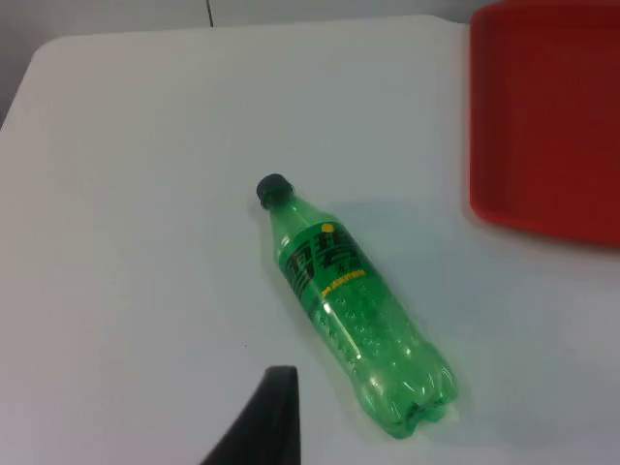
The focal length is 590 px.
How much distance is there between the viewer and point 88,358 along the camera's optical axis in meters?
0.446

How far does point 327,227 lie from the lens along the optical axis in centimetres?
44.7

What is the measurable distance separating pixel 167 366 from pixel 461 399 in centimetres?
21.3

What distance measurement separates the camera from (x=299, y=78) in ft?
2.163

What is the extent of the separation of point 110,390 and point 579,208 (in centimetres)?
41.0

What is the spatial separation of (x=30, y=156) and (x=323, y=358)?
1.204 feet

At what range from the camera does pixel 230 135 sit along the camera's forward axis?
603mm

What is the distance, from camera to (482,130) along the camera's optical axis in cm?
58.2

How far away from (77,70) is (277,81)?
0.231 metres

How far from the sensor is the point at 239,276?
489 millimetres

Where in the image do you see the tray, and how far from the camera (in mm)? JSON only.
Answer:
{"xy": [548, 115], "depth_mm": 602}

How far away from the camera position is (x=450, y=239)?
50.6 cm

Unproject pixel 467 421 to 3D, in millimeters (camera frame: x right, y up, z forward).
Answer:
(104, -121, 404)

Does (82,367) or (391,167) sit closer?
(82,367)

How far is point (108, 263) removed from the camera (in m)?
0.503

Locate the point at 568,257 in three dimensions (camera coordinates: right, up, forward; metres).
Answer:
(0.208, -0.012, 0.491)

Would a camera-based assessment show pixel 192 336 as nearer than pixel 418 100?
Yes

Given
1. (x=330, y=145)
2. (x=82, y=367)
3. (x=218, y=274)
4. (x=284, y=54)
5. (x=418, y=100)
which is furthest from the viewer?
(x=284, y=54)
